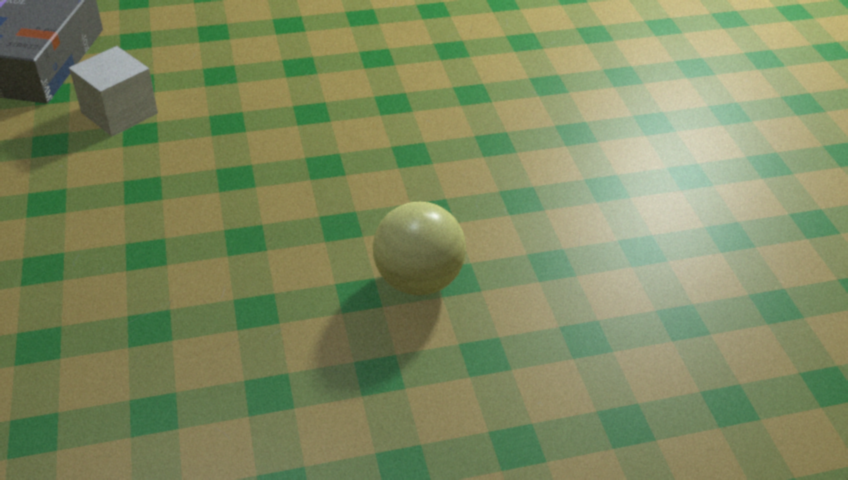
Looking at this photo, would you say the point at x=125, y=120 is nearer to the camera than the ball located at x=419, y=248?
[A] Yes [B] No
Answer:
B
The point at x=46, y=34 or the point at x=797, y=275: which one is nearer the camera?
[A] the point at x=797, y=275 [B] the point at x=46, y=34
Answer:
A
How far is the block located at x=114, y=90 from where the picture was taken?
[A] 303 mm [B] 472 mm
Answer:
B
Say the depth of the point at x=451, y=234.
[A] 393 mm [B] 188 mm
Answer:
A
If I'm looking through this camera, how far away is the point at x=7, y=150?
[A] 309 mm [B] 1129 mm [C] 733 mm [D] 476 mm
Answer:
D
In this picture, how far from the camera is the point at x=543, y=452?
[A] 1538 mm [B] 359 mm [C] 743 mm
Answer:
B
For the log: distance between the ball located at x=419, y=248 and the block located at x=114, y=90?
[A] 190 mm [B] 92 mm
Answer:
A
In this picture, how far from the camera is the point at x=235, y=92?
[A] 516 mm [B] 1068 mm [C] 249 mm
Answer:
A
